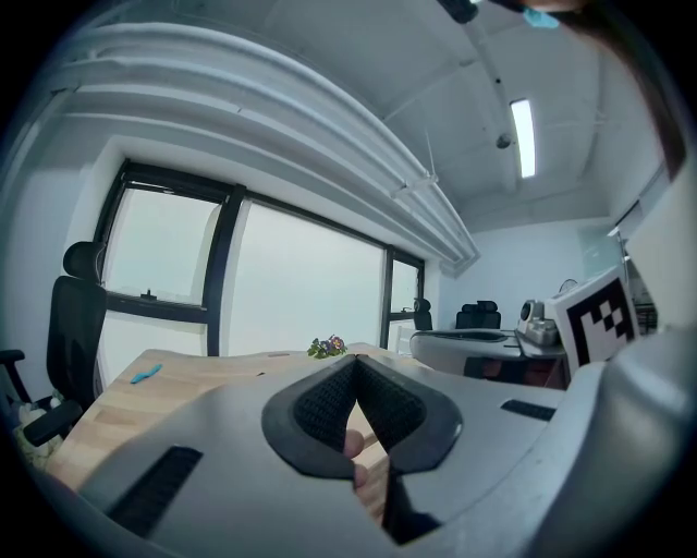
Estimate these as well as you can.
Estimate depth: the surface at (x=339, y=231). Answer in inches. 59.9 inches
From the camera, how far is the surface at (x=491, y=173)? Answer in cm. 198.2 centimeters
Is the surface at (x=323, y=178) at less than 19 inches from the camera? no
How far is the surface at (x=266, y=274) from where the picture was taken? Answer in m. 1.123 meters
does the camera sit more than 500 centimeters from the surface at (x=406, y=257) no
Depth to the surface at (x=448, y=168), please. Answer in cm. 216.9 centimeters
